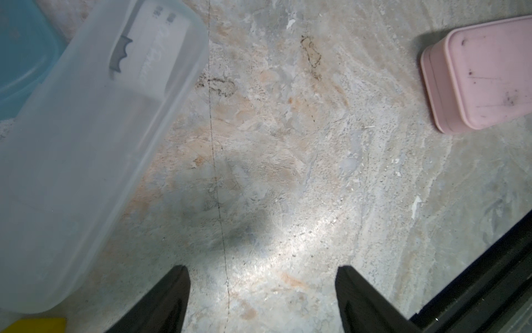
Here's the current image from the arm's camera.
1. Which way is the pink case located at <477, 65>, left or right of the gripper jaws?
right
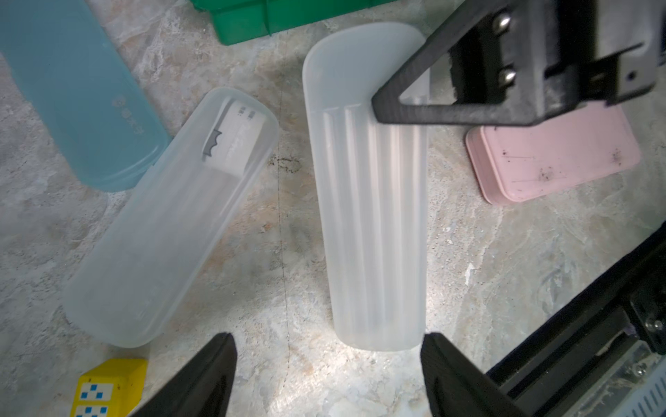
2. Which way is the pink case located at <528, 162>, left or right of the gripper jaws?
right
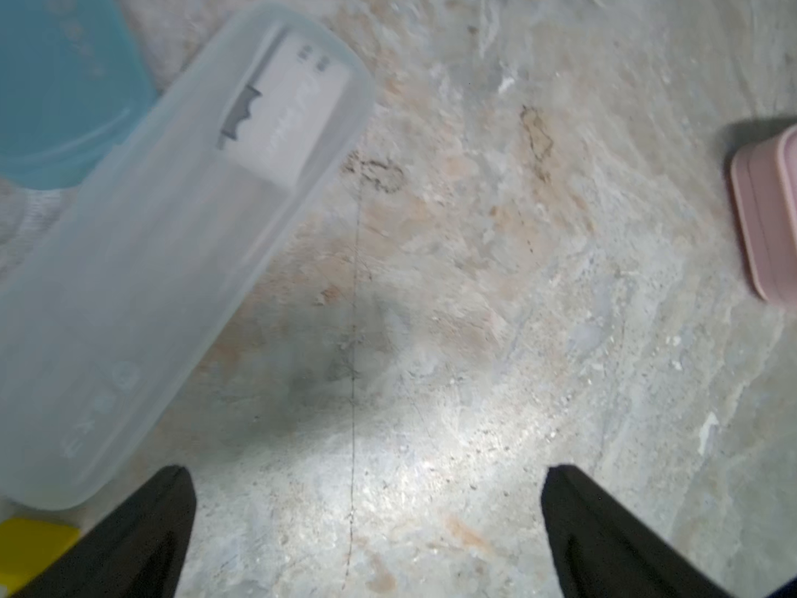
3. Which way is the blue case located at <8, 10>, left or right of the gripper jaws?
left
